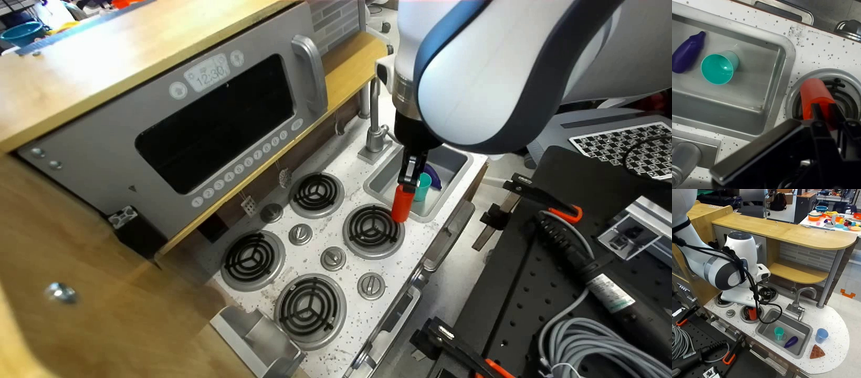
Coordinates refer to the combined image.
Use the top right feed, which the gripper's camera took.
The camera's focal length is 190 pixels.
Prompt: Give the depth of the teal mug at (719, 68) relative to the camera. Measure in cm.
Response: 32.7 cm

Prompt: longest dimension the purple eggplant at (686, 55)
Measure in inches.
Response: 3.5 in

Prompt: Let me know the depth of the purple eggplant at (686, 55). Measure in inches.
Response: 13.2 in

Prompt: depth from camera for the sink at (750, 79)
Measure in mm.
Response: 366 mm

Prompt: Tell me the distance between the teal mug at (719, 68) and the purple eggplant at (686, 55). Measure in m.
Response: 0.065 m

